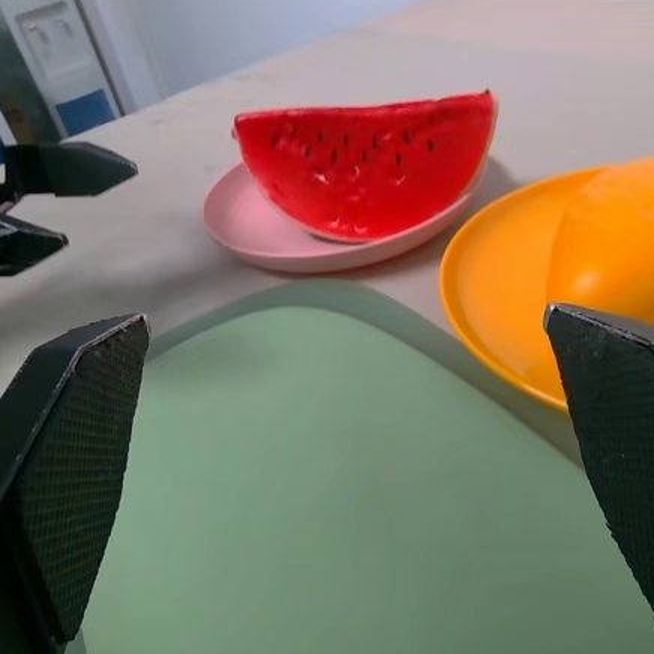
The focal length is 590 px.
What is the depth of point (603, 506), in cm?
8.3
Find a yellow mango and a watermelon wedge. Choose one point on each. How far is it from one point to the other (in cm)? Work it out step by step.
Yellow mango: pixel (635, 245), depth ~ 21.6 cm
Watermelon wedge: pixel (354, 173), depth ~ 33.6 cm
Gap across the image ~ 10.4 cm
Depth gap = 33.6 - 21.6 = 12.0 cm
Distance = sqrt(gap across the image**2 + depth gap**2) = sqrt(10.4**2 + 12.0**2) = 15.9 cm
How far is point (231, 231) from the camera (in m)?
0.394
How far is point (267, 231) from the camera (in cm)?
39.1
